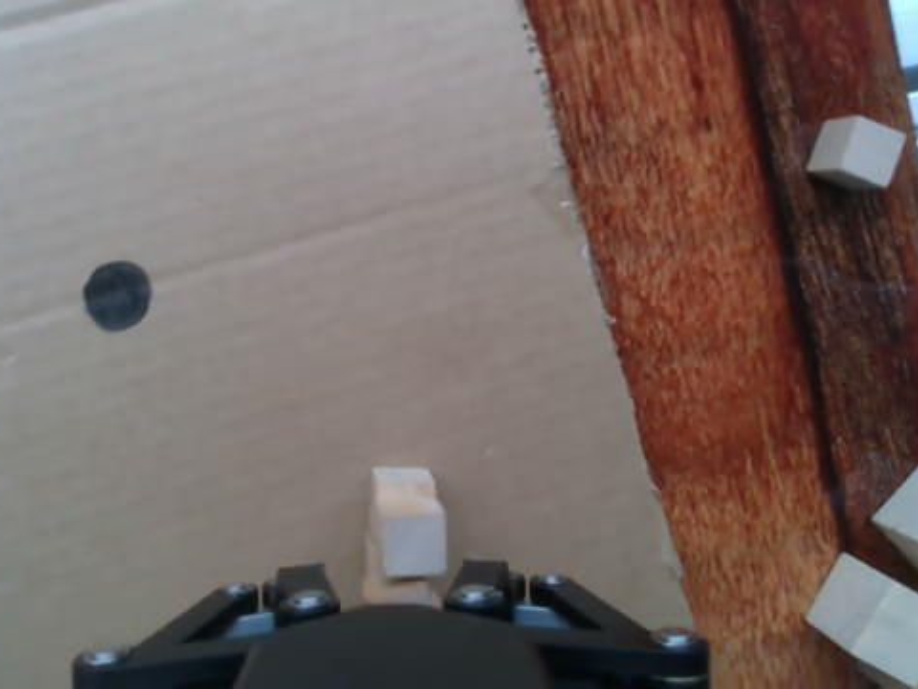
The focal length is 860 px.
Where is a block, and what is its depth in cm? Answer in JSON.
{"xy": [857, 150], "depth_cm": 29.8}
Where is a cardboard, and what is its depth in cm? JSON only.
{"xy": [60, 471], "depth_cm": 28.2}
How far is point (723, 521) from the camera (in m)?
0.324
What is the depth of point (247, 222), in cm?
28.4
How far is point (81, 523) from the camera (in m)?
0.284
